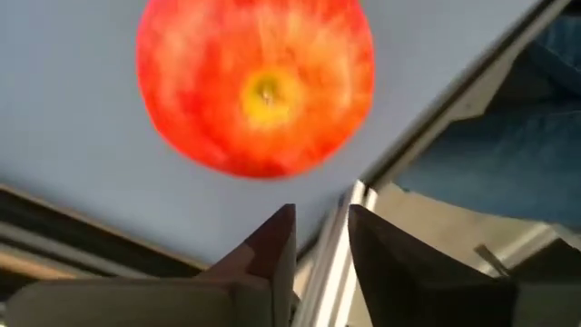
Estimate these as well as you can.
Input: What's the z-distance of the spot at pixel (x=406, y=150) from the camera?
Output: It's about 16.6 centimeters away.
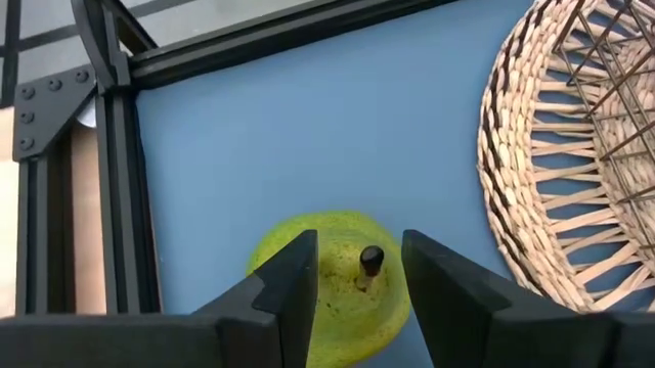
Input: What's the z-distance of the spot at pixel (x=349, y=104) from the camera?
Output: It's about 21.0 centimeters away.
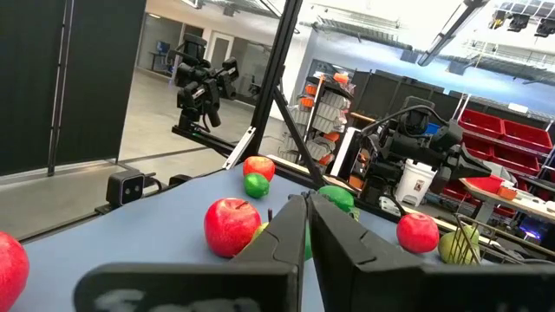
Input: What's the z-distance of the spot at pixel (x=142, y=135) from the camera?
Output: It's about 336.9 centimeters away.
